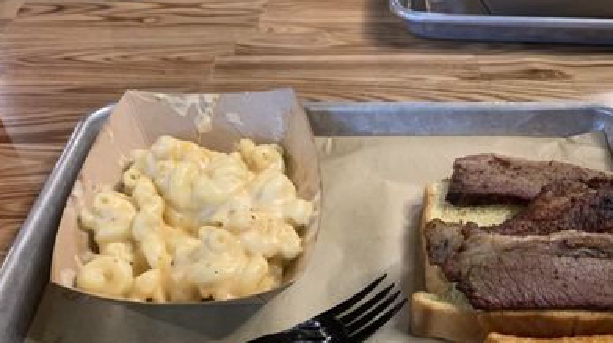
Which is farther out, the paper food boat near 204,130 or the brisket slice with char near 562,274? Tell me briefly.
The paper food boat is the farther one.

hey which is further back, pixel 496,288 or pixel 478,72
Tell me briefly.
Pixel 478,72 is the farther one.

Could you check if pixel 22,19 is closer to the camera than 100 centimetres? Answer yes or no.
yes

